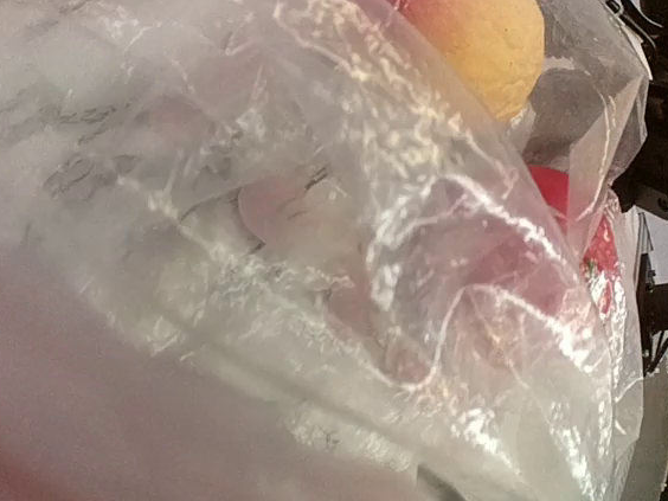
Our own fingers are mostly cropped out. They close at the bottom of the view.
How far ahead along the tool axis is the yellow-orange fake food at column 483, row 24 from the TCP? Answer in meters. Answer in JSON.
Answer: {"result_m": 0.059}
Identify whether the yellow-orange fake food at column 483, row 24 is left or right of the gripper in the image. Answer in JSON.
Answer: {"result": "right"}
